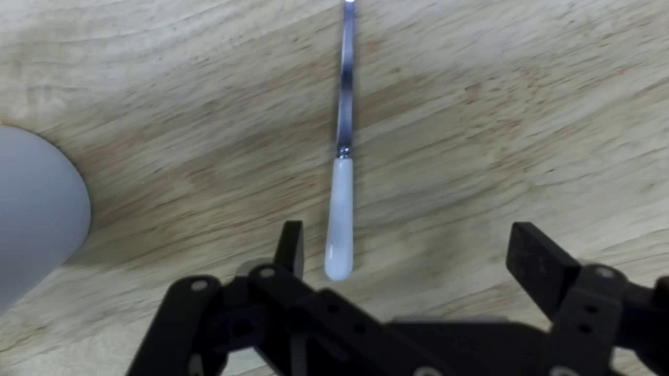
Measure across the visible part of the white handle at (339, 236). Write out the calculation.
Physical size ≈ 5.9 cm
Edges: (338, 280), (342, 159)
Size in pixels = √((342 − 338)² + (280 − 159)²) = 121 px
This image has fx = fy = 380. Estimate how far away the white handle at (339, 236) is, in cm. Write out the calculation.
Depth = focal length × physical size ÷ size in pixels = 380 × 5.9 ÷ 121 = 18.5 cm
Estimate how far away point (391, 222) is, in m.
0.186
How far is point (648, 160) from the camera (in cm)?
18.0
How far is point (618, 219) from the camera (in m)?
0.189
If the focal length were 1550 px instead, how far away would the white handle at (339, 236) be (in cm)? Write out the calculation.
Depth = focal length × physical size ÷ size in pixels = 1550 × 5.9 ÷ 121 = 75.6 cm
